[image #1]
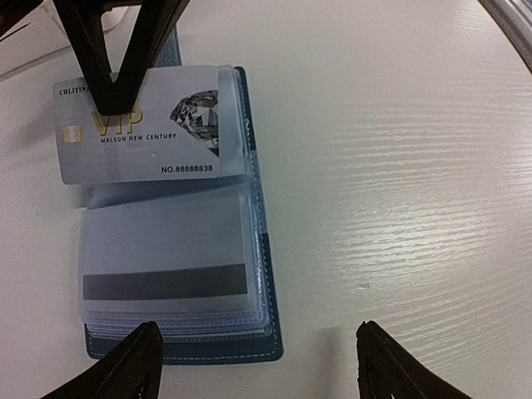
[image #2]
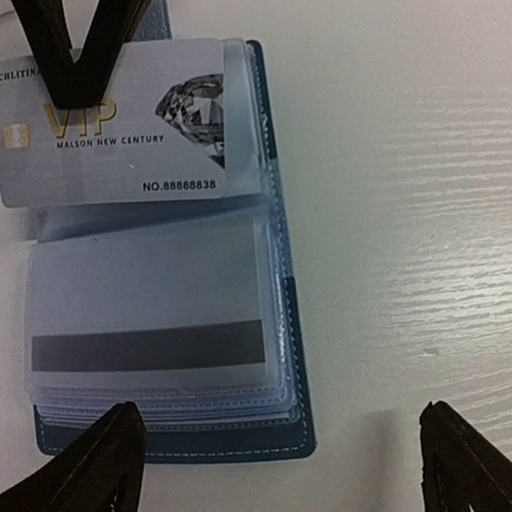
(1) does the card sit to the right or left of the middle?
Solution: Left.
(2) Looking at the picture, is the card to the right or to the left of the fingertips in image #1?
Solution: Left.
